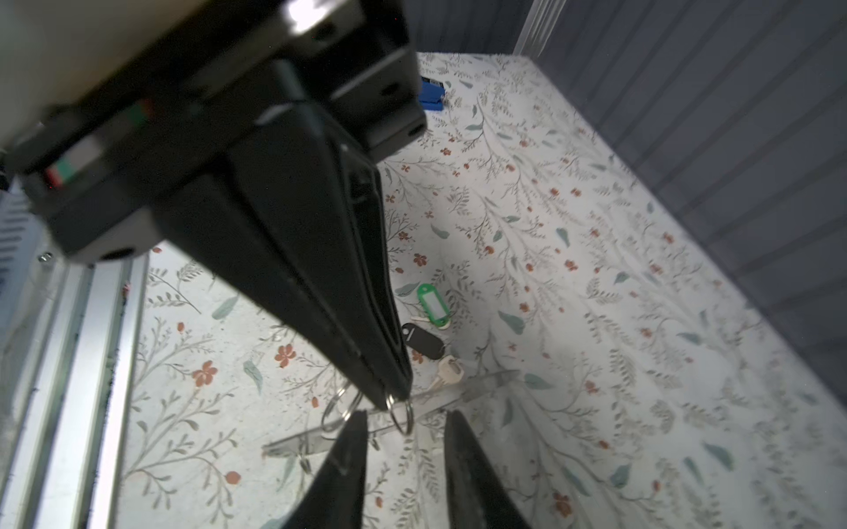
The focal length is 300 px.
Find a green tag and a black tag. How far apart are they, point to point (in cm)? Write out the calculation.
Green tag: at (432, 304), depth ≈ 31.8 cm
Black tag: at (424, 340), depth ≈ 29.6 cm
Offset across the image ≈ 3.3 cm
Depth offset = 31.8 − 29.6 = 2.2 cm
Distance = √(offset across the image² + depth offset²) = √(3.3² + 2.2²) = 4.0 cm
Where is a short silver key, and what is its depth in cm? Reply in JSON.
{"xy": [447, 371], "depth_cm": 28.6}
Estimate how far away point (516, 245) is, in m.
0.39
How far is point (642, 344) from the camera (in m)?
0.34
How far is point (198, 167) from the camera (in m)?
0.07
